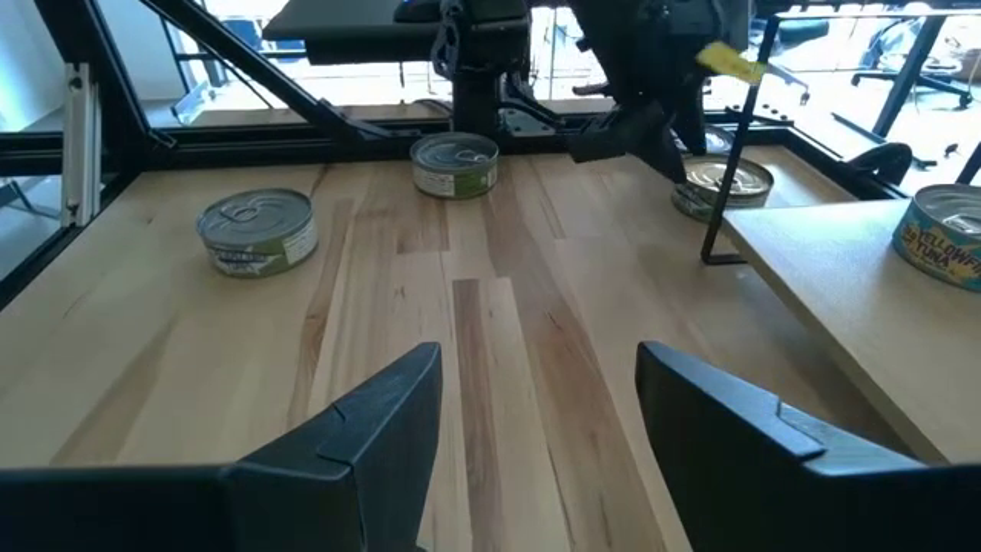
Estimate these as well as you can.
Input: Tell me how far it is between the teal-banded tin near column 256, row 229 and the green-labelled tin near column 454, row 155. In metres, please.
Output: Approximately 0.194 metres
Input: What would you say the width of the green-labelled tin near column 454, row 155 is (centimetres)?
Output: Approximately 7.7 centimetres
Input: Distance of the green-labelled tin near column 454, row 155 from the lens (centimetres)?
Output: Approximately 48.3 centimetres
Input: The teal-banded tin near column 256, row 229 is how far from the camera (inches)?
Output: Approximately 14.8 inches
